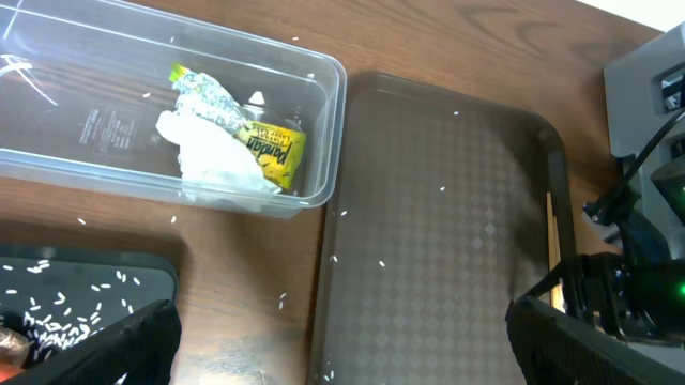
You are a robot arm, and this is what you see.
Q1. Distance of the black tray @ [107, 272] from the lens?
A1. Approximately 11.1 inches

Q2. What's the depth of the tissue @ [209, 166] in this frame?
A2. Approximately 11.6 inches

Q3. From the wrapper @ [268, 144], how far is the tub @ [320, 127]?
A3. Approximately 2.4 inches

Q4. Find the depth of the point at [263, 320].
A4. Approximately 12.2 inches

Q5. Length of the straight line joining the point at [226, 291] and the tissue @ [209, 166]?
A5. Approximately 4.4 inches

Q6. What's the distance from my viewpoint to the wrapper @ [268, 144]?
A6. Approximately 13.5 inches

Q7. i need the depth for the tub @ [320, 127]
A7. Approximately 12.5 inches

